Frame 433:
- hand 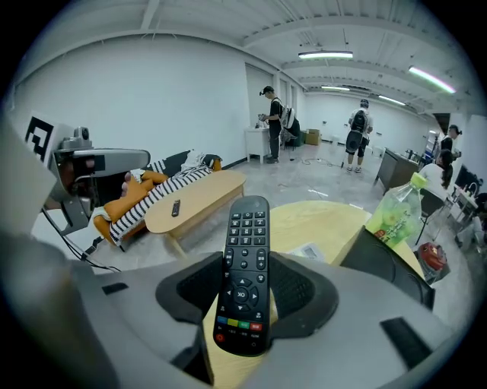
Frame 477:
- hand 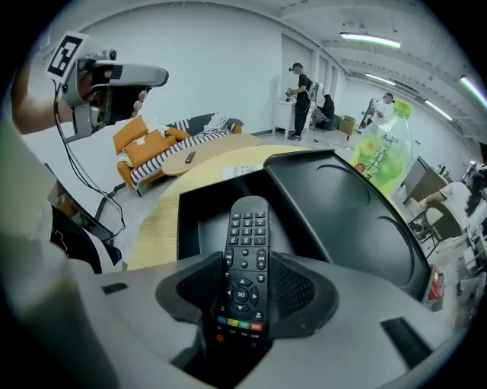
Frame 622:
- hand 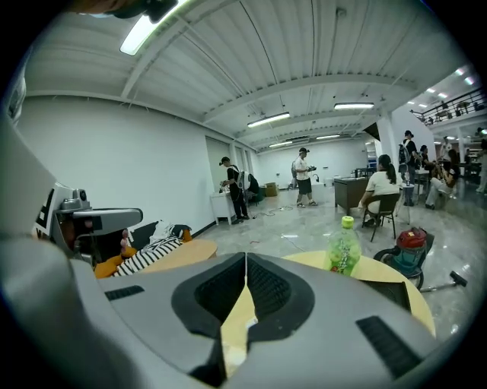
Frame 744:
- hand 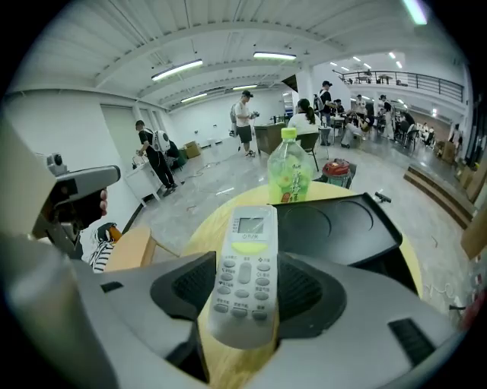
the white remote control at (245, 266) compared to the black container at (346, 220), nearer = white remote control
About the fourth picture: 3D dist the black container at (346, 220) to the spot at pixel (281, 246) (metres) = 0.13
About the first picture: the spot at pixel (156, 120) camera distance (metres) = 1.24
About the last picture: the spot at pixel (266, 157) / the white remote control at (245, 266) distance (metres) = 2.91
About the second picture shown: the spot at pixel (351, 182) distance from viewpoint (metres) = 0.13
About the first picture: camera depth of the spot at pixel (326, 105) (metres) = 3.47
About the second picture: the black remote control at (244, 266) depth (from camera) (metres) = 0.09
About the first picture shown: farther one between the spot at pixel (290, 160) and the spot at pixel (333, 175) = spot at pixel (290, 160)
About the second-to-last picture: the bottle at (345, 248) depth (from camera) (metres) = 0.22
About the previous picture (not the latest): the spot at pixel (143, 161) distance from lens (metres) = 1.49
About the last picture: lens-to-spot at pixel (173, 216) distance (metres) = 1.61
